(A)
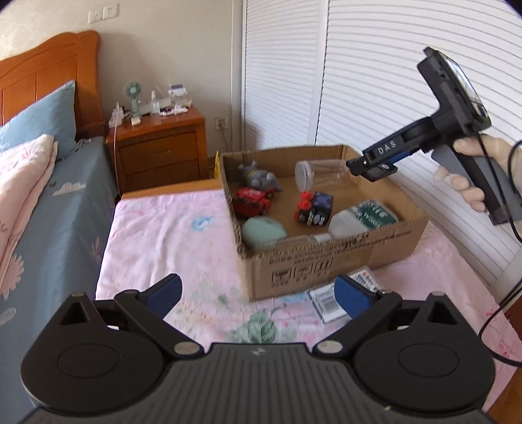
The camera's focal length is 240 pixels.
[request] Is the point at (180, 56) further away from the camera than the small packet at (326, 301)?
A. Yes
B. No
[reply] A. Yes
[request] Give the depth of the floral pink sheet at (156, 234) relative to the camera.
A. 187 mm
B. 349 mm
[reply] B. 349 mm
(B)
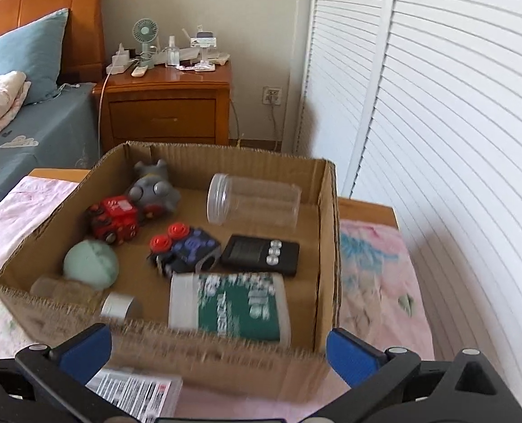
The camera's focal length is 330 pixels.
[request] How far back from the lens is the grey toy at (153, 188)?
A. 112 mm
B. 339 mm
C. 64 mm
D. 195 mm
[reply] B. 339 mm
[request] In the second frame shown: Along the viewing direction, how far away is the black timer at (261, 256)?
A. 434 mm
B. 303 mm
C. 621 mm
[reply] B. 303 mm
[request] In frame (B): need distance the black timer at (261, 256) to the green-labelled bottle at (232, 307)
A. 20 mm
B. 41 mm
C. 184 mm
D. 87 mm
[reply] D. 87 mm
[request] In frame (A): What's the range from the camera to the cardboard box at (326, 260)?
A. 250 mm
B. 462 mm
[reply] A. 250 mm
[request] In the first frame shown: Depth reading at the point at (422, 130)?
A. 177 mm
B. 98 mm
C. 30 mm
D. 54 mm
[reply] A. 177 mm
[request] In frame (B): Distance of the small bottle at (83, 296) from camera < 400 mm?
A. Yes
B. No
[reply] A. Yes
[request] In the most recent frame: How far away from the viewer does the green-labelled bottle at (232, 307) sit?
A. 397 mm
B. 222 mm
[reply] B. 222 mm
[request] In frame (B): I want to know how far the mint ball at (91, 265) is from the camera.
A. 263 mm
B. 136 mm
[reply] A. 263 mm
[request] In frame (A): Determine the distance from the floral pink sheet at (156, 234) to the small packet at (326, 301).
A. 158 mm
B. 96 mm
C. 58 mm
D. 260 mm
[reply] D. 260 mm
